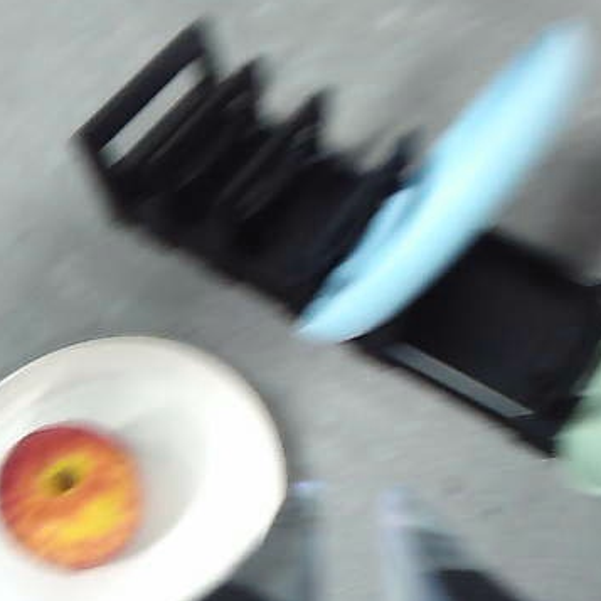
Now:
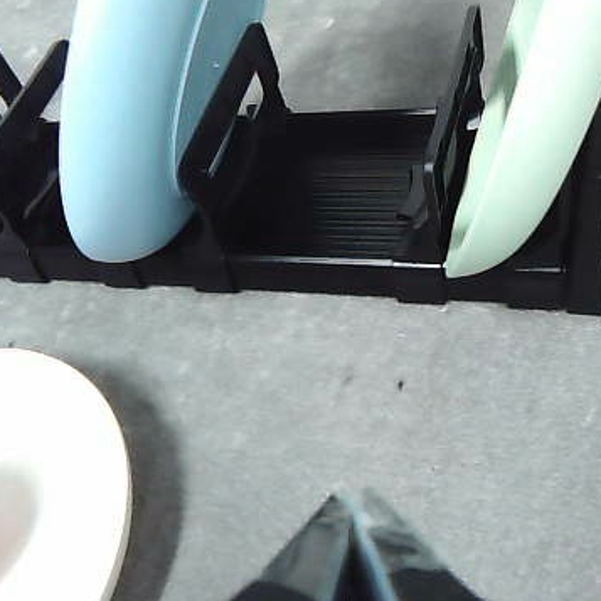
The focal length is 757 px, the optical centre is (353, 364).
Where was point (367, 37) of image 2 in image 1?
[561, 160]
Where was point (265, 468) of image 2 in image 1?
[371, 536]
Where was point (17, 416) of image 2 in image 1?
[190, 407]
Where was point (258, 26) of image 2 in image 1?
hidden
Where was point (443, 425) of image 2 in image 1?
[513, 560]
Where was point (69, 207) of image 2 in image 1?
[316, 328]
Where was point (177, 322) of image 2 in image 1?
[332, 374]
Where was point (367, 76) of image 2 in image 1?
[549, 203]
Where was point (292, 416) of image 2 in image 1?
[402, 501]
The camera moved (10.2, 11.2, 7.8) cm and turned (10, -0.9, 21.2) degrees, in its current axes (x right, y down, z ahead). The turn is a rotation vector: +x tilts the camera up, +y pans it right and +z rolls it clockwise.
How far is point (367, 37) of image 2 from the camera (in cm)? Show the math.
Same point in image 1: (561, 160)
Lens distortion: small
Without the rotation = (561, 160) rotated by (-10, 0.9, -21.2) degrees = (504, 233)
Parallax in y = 233 - 37 = 196 px
Pixels from centre = 233 - 364 = -131 px
Depth = (focal length * move down - pixels from centre * move ahead) / parallax = (757 * 11.2 - (-131) * 7.8) / 196 = (8478.4 - (-1021.8)) / 196 = 9500.2 / 196 = 48.5 cm
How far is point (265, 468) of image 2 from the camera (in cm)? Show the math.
Same point in image 1: (371, 536)
Lens distortion: small
Without the rotation = (371, 536) rotated by (-10, 0.9, -21.2) degrees = (474, 657)
Parallax in x = 474 - 265 = 209 px
Pixels from centre = 474 - 353 = 121 px
Depth = (focal length * move right - pixels from centre * move ahead) / parallax = (757 * 10.2 - 121 * 7.8) / 209 = (7721.4 - 943.8) / 209 = 6777.6 / 209 = 32.4 cm
